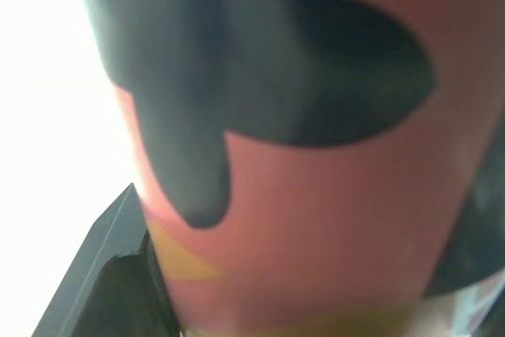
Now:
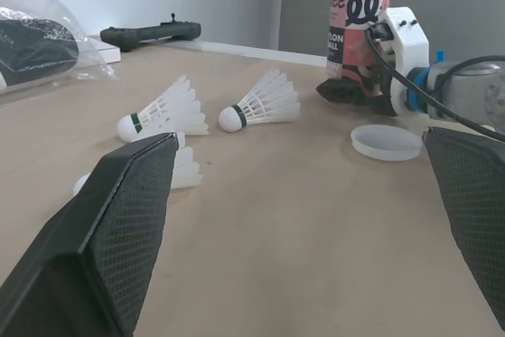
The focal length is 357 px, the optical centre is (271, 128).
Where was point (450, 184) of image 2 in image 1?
on the gripper
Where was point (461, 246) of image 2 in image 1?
on the gripper
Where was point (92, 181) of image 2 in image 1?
on the gripper
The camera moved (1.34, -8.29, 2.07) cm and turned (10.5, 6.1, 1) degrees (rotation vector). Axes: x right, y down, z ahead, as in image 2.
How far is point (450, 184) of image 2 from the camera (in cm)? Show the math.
In image 1: it moves with the camera, so can't triangulate
Depth by eye ~ 8.7 cm
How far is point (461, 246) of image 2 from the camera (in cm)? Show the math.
In image 1: it moves with the camera, so can't triangulate
Depth by eye ~ 8.2 cm
